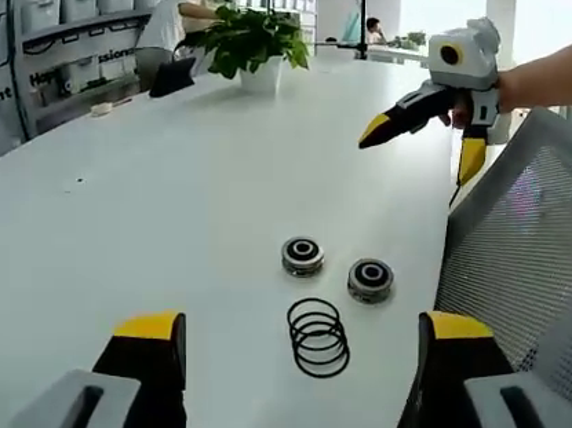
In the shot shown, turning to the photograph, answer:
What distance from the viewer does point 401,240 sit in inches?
12.55

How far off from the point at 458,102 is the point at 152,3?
2450 millimetres

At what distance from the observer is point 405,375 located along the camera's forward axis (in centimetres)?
19.0

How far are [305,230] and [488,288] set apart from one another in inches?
8.31

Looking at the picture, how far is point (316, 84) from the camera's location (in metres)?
1.022

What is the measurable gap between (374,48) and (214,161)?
2.855m

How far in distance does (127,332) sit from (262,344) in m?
0.157

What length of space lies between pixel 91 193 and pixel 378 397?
506 mm

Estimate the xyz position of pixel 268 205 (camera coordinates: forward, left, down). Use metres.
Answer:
(0.386, 0.024, -0.011)

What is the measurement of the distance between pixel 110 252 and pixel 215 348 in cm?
19.4

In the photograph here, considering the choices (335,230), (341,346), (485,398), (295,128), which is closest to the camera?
(485,398)

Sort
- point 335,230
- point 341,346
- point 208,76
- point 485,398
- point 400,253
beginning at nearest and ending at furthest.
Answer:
point 485,398
point 341,346
point 400,253
point 335,230
point 208,76

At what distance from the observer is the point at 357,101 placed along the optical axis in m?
0.815

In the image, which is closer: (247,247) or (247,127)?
(247,247)

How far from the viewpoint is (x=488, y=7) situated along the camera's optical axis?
2.915 metres

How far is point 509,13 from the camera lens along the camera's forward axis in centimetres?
275.9

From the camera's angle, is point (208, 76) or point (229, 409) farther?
point (208, 76)

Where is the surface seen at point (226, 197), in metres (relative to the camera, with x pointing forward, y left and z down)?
(0.408, 0.084, -0.022)

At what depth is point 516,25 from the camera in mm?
2801

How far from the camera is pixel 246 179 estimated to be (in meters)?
0.447

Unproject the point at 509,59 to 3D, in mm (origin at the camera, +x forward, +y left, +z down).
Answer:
(3177, -3569, -2421)

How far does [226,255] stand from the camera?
31.3 centimetres

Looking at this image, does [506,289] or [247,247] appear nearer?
[506,289]
